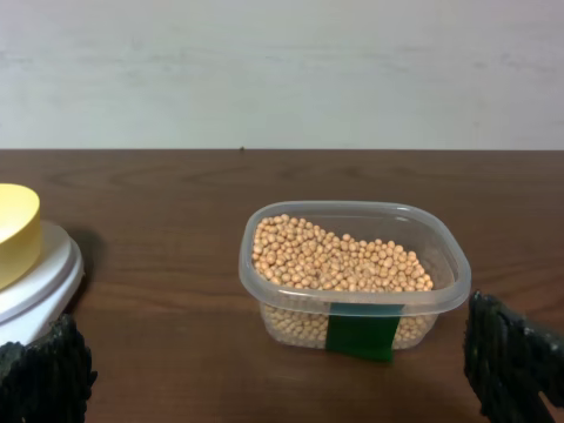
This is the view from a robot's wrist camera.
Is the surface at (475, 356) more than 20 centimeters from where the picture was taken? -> no
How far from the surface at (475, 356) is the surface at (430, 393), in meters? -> 0.208 meters
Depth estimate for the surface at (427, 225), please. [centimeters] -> 31.4 centimeters
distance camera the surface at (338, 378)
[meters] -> 0.272 meters
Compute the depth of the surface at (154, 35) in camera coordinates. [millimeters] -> 525 millimeters
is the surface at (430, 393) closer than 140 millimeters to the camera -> no
